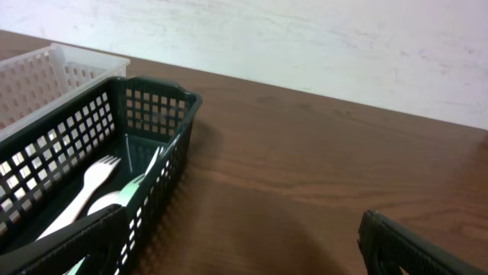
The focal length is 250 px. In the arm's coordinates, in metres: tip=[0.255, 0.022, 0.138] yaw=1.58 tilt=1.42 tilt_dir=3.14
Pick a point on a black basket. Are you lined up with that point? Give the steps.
Black basket: pixel (114, 145)
Spot straight below the gripper: below the image
Error right in the image ≈ -0.159 m
Error up in the image ≈ 0.207 m
Image right, in the arm's axes = (cos(yaw), sin(yaw)) = (cos(1.58), sin(1.58)) = (-0.009, 1.000)
Image up, in the arm's axes = (-sin(yaw), cos(yaw)) = (-1.000, -0.009)
Move = error right × image right + error up × image up = -0.159 × (-0.009, 1.000) + 0.207 × (-1.000, -0.009) = (-0.206, -0.161) m
New position = tip + move = (0.255, 0.022) + (-0.206, -0.161) = (0.049, -0.139) m
Distance to move = √((-0.206)² + (-0.161)²) = 0.261 m
Lined up (within 0.02 m)? 0.261 ≥ 0.02, so no
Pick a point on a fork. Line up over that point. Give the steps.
Fork: pixel (87, 187)
Spot straight below the gripper: below the image
Error right in the image ≈ -0.156 m
Error up in the image ≈ 0.130 m
Image right, in the arm's axes = (cos(yaw), sin(yaw)) = (cos(1.58), sin(1.58)) = (-0.009, 1.000)
Image up, in the arm's axes = (-sin(yaw), cos(yaw)) = (-1.000, -0.009)
Move = error right × image right + error up × image up = -0.156 × (-0.009, 1.000) + 0.130 × (-1.000, -0.009) = (-0.129, -0.157) m
New position = tip + move = (0.255, 0.022) + (-0.129, -0.157) = (0.126, -0.135) m
Distance to move = √((-0.129)² + (-0.157)²) = 0.203 m
Lined up to begin with (within 0.02 m)? 0.203 ≥ 0.02, so no
